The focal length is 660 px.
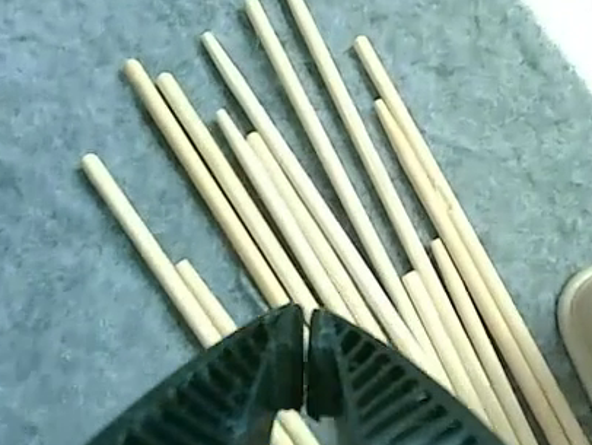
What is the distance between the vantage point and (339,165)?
8.63 inches

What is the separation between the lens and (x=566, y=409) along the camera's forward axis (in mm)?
209

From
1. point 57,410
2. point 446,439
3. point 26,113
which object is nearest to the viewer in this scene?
point 446,439

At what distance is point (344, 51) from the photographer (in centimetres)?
23.7

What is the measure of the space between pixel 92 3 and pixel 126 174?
0.062 m

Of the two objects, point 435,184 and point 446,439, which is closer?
point 446,439

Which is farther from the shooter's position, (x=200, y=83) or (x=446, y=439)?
(x=200, y=83)

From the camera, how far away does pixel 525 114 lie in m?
0.241

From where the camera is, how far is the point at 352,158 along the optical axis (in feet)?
0.743

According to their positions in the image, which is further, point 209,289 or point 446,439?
point 209,289

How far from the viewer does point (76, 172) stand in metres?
0.212

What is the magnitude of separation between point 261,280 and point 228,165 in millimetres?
39

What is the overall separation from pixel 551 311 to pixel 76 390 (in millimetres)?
154

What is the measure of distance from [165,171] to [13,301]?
5.8cm

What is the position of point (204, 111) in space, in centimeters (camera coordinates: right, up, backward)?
(-3.1, 3.8, -22.3)

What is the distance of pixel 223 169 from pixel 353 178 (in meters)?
0.044

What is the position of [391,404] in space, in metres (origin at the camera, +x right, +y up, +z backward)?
(0.015, -0.028, -0.101)

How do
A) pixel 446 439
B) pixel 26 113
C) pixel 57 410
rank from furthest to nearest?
pixel 26 113 > pixel 57 410 > pixel 446 439

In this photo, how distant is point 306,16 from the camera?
0.232 m

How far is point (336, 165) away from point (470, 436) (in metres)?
0.136

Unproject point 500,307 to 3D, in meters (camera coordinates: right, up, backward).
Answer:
(0.068, -0.028, -0.216)

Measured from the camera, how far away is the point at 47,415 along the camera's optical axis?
0.192m

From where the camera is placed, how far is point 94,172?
20.9 cm
